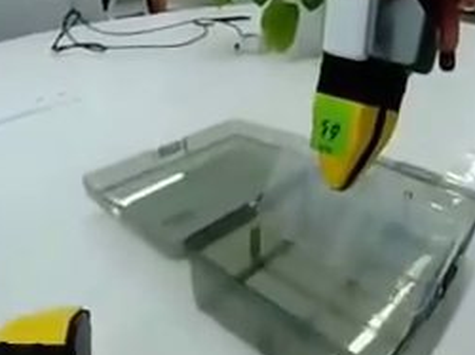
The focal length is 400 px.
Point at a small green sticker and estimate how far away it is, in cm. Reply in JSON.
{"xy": [331, 114], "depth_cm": 18.2}
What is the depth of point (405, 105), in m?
0.543
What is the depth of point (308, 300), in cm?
21.6
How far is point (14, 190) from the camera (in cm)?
28.0
